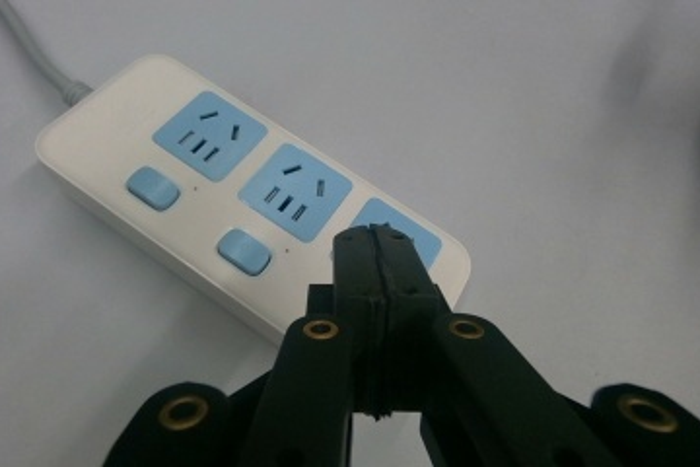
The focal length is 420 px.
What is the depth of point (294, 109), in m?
0.22
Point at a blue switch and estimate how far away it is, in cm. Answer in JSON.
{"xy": [244, 251], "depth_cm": 15.2}
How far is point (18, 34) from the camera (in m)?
0.20
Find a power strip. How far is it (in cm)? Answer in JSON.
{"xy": [224, 195], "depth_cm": 16.1}
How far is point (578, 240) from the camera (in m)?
0.22
